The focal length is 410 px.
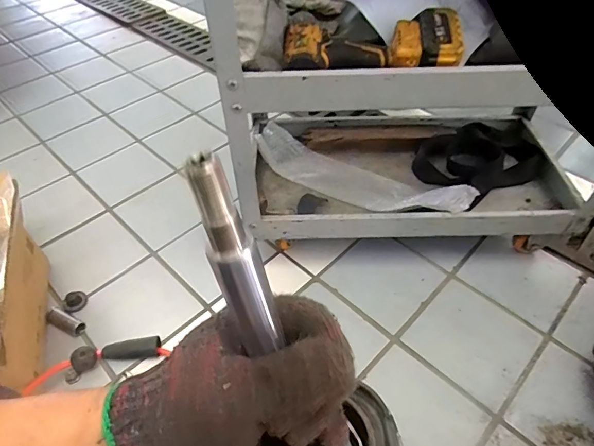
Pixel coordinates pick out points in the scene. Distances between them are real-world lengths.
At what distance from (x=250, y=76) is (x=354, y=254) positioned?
0.496 meters

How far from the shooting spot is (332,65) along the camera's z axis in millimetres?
638

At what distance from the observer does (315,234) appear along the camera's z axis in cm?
84.1

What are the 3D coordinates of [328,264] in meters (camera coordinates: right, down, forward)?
(0.074, 0.098, 0.956)

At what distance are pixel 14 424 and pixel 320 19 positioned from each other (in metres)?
0.788

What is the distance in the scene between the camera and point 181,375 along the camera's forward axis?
0.217 metres

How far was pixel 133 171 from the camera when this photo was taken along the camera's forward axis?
1.166m

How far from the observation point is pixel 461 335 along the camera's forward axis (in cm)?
82.5

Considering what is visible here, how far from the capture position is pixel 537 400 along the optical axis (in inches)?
29.01

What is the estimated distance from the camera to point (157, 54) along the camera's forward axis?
1.701 metres

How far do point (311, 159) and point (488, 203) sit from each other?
1.417 ft

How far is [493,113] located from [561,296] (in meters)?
0.496

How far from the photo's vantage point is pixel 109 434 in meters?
0.219

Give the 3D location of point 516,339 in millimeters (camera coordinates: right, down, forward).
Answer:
(437, 233, 817)

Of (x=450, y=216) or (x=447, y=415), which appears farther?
(x=450, y=216)

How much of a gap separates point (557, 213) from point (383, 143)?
1.420ft

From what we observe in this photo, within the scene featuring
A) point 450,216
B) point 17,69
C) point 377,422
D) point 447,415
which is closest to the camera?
point 377,422

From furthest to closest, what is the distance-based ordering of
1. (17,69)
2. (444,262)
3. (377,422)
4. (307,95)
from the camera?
(17,69) → (444,262) → (307,95) → (377,422)

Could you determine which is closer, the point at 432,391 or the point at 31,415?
the point at 31,415

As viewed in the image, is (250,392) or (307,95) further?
(307,95)

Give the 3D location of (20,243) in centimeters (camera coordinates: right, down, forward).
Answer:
(-55.4, 4.1, 82.1)

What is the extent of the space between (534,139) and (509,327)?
1.702 feet

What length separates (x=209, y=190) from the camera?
152 millimetres
